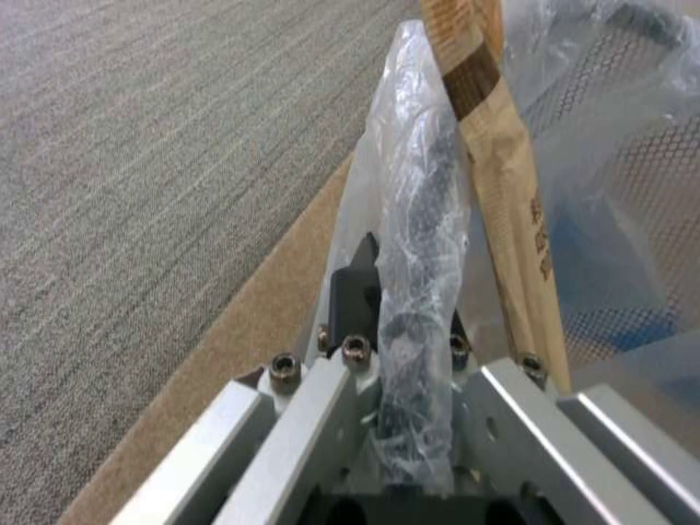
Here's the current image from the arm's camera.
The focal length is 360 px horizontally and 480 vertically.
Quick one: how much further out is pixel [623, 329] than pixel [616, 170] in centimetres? Just about 2.5 cm.
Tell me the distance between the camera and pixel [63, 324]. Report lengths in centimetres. Estimated at 42.0 cm.
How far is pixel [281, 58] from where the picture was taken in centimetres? 78.6 cm, roughly.
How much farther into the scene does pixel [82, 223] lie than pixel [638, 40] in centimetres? Roughly 37.3 cm.
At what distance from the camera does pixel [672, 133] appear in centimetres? The depth is 13.6 cm.
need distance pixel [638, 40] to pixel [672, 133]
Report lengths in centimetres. It comes to 3.3 cm.
